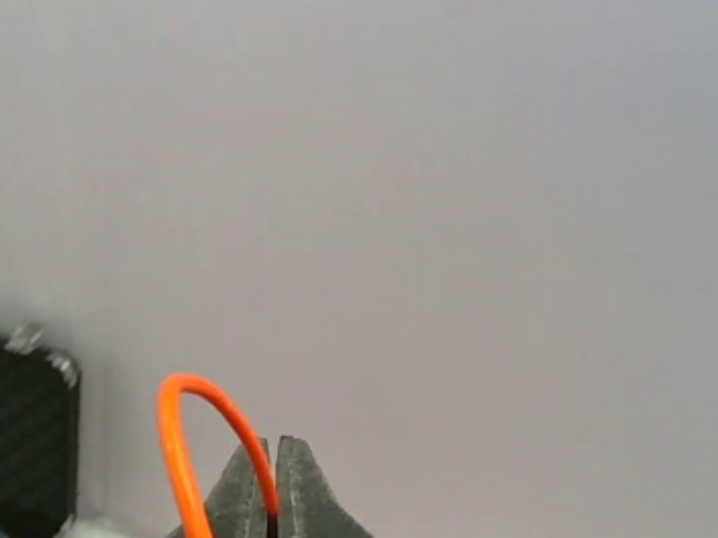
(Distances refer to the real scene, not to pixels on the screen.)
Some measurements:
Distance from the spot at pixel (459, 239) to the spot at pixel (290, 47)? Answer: Straight-line distance, the spot at pixel (290, 47) to the spot at pixel (459, 239): 19.7 centimeters.
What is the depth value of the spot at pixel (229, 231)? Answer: In camera coordinates, the spot at pixel (229, 231) has a depth of 69.7 centimeters.
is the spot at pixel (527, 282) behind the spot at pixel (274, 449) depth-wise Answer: no
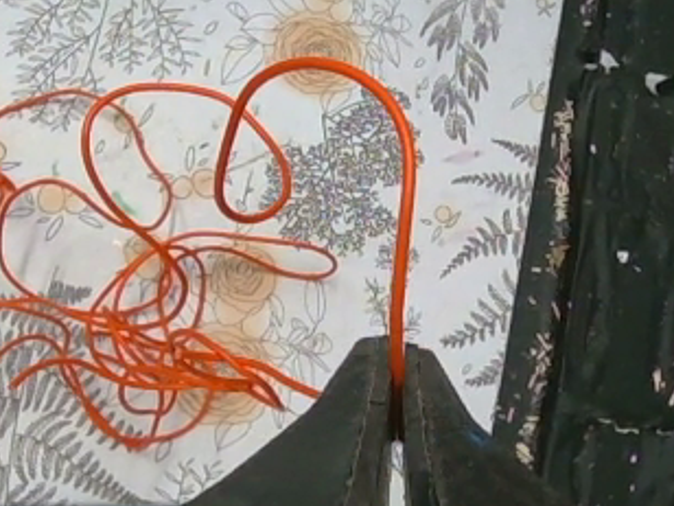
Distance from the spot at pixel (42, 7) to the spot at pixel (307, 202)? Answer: Straight-line distance, the spot at pixel (307, 202) to the spot at pixel (42, 7): 13.9 centimeters.
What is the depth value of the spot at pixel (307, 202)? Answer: In camera coordinates, the spot at pixel (307, 202) has a depth of 36.7 centimeters.
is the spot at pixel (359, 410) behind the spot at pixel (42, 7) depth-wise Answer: no
